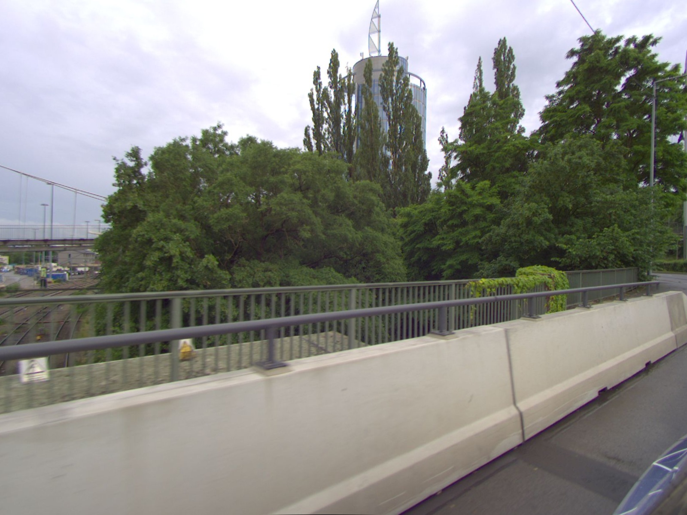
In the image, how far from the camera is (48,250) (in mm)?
34278

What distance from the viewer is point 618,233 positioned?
17.9 m

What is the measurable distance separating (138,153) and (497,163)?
72.2 ft

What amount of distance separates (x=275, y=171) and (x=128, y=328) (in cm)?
914

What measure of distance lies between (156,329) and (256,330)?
3493mm

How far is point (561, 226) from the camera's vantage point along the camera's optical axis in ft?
70.0

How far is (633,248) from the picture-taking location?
17640 millimetres

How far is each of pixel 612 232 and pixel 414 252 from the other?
47.3 ft

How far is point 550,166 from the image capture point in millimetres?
20291

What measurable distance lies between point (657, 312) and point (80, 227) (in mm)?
41382

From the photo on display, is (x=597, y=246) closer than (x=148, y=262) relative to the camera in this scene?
No

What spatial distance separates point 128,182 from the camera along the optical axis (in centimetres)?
1691

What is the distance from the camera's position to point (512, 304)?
819cm

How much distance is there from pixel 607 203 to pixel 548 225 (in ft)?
8.67

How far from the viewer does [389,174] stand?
5588cm

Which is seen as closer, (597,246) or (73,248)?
(597,246)

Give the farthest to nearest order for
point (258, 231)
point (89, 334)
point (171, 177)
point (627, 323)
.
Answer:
point (258, 231) → point (171, 177) → point (89, 334) → point (627, 323)

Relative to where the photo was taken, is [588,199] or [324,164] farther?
[588,199]

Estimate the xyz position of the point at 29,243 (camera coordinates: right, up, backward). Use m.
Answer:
(-26.50, 1.13, -34.74)

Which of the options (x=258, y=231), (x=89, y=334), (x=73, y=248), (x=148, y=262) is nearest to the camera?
(x=148, y=262)

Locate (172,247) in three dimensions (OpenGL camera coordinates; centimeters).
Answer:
(-590, 32, -1447)

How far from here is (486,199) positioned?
25.6 meters

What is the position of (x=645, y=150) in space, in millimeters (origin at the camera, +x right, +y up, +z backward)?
(19374, 6624, -28205)
